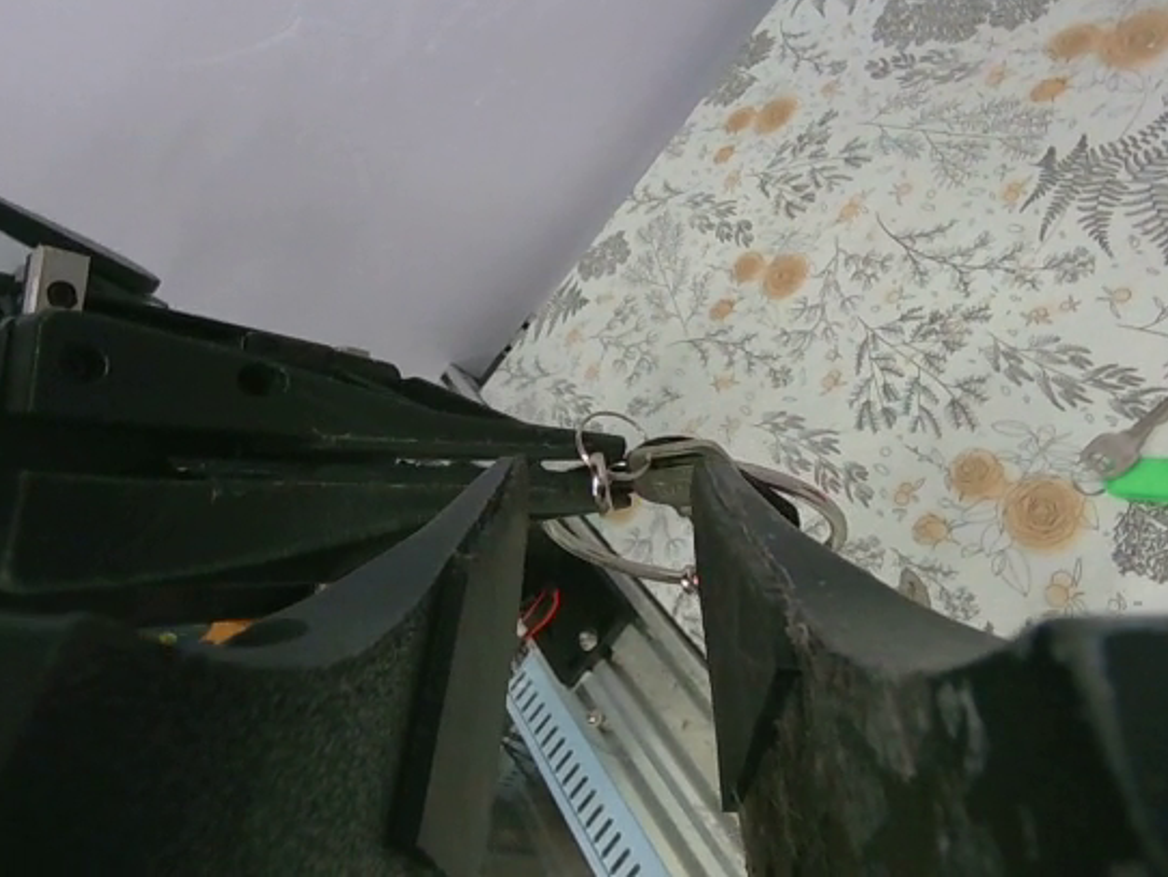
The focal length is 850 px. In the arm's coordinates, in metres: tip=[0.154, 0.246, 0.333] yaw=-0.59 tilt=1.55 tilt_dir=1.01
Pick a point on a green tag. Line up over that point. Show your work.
Green tag: pixel (1166, 481)
Where the gripper would land: (1135, 785)
Error right in the picture ≈ 0.056 m
Error up in the picture ≈ 0.120 m
Picture right, in the arm's axes = (cos(yaw), sin(yaw)) = (cos(-0.59), sin(-0.59)) = (0.831, -0.556)
Picture up, in the arm's axes = (-sin(yaw), cos(yaw)) = (0.556, 0.831)
Move = error right × picture right + error up × picture up = 0.056 × (0.831, -0.556) + 0.120 × (0.556, 0.831) = (0.113, 0.069) m
Goal = tip + move = (0.154, 0.246) + (0.113, 0.069) = (0.267, 0.315) m
Length of the move = √(0.113² + 0.069²) = 0.132 m
Lined up already (within 0.02 m)? 0.132 ≥ 0.02, so no
